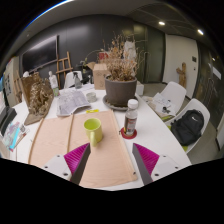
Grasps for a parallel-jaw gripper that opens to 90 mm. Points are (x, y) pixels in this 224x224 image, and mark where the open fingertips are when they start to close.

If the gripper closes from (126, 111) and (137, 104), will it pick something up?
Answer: Yes

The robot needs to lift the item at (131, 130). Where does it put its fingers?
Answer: [[124, 107], [139, 109]]

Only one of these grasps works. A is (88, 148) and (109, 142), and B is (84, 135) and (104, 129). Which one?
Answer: B

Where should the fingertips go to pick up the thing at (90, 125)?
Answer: [[85, 135], [103, 127]]

